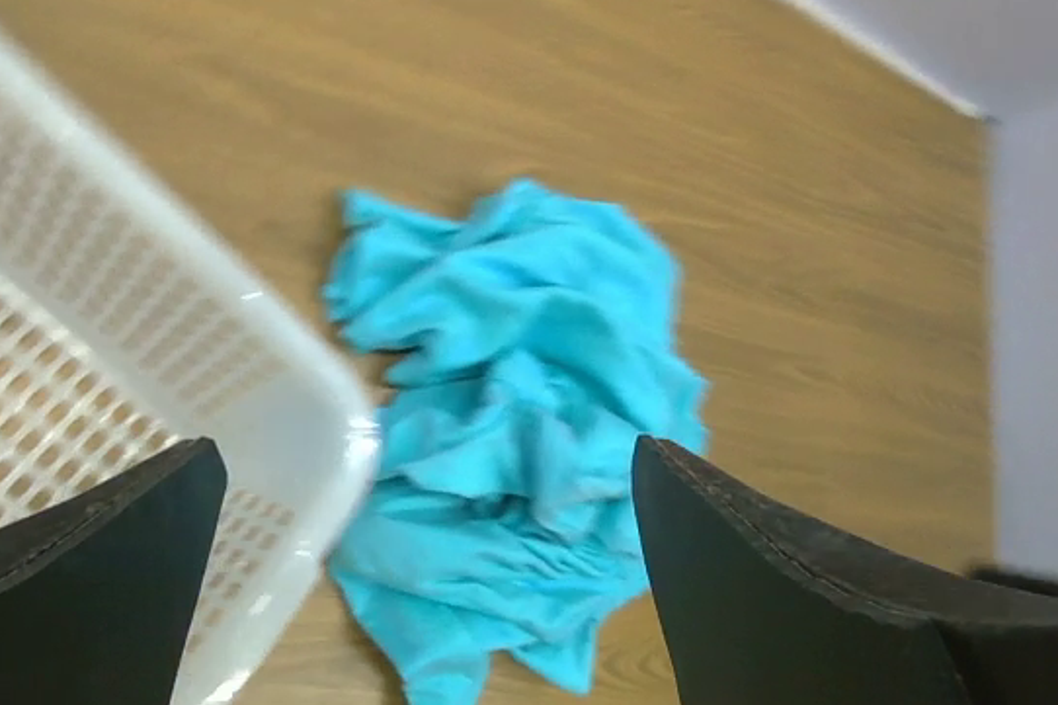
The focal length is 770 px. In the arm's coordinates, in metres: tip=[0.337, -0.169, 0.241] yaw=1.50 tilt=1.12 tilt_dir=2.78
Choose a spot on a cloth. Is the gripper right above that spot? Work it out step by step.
Cloth: pixel (492, 541)
Where the gripper would land: (189, 477)
Error right in the picture: about 0.134 m
Error up in the picture: about -0.031 m
Picture right, in the arm's axes = (cos(yaw), sin(yaw)) = (cos(1.50), sin(1.50)) = (0.071, 0.997)
Picture up, in the arm's axes = (-sin(yaw), cos(yaw)) = (-0.997, 0.071)
Move = error right * picture right + error up * picture up = 0.134 * (0.071, 0.997) + (-0.031) * (-0.997, 0.071) = (0.040, 0.131) m
Goal = tip + move = (0.337, -0.169) + (0.040, 0.131) = (0.377, -0.038) m
Distance to move = sqrt(0.040^2 + 0.131^2) = 0.137 m
Lined up (within 0.02 m)? 0.137 >= 0.02, so no
